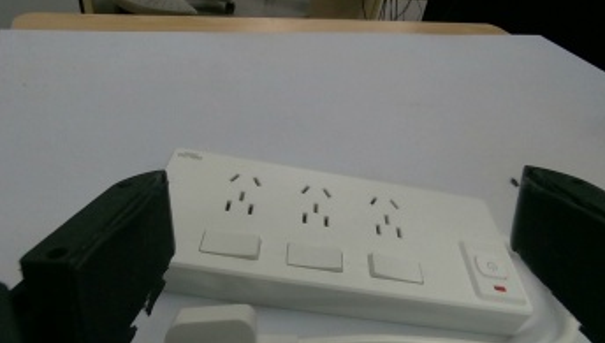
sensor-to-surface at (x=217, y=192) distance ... 22.4 cm
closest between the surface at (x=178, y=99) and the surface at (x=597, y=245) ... The surface at (x=597, y=245)
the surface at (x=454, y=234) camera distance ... 23.4 cm
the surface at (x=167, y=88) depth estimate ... 33.9 cm
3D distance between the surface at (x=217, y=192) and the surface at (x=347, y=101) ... 20.2 cm
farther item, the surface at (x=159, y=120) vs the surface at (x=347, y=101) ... The surface at (x=347, y=101)
